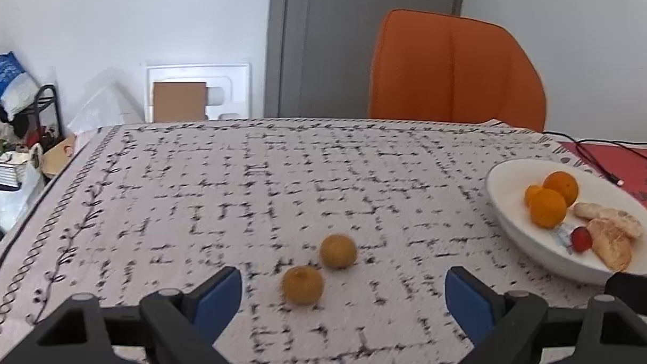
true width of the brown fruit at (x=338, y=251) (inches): 1.1
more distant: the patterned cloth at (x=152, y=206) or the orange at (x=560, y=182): orange
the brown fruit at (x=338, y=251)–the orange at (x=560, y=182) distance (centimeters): 25.9
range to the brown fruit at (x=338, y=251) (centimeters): 28.3
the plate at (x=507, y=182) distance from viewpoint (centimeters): 38.8
